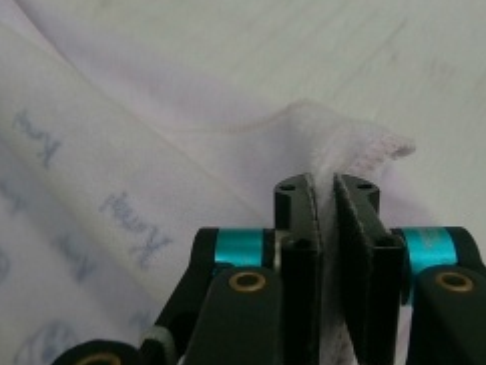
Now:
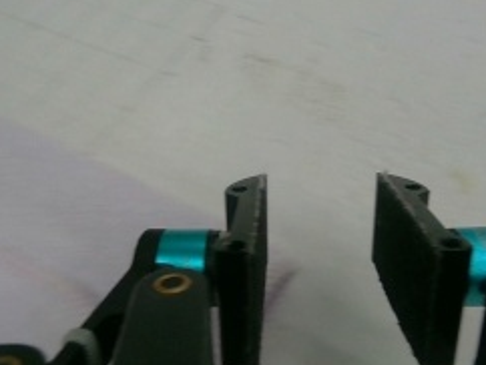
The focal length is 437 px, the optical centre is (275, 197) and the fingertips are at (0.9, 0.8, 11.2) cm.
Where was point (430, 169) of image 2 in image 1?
out of view
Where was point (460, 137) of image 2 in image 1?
out of view
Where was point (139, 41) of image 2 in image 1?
[335, 43]
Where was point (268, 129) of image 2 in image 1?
[447, 125]
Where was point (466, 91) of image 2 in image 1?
out of view
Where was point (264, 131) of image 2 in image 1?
[443, 126]
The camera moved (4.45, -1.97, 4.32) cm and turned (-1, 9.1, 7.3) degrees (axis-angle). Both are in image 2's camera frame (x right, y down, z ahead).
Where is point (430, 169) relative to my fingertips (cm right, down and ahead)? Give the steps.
Match in image 1: out of view, so can't triangulate
Depth ≈ 15.0 cm
Right of the camera = (x − centre x) × depth / focal length = (430 − 275) × 15.0 / 437 = 5.3 cm
Down from the camera = (y − centre y) × depth / focal length = (169 − 197) × 15.0 / 437 = -1.0 cm
From the fingertips = (right, down, depth) − fingertips = (5.3, -1.0, 15.0) − (0.9, 0.8, 11.2) = (4.4, -1.8, 3.8) cm
Would closing now pinch that exact spot? no
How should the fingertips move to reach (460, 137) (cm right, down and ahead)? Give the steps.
Match in image 1: out of view, so can't triangulate
Depth ≈ 15.7 cm
Right of the camera = (x − centre x) × depth / focal length = (460 − 275) × 15.7 / 437 = 6.6 cm
Down from the camera = (y − centre y) × depth / focal length = (137 − 197) × 15.7 / 437 = -2.2 cm
From the fingertips = (right, down, depth) − fingertips = (6.6, -2.2, 15.7) − (0.9, 0.8, 11.2) = (5.7, -3.0, 4.5) cm
Would closing now pinch that exact spot? no
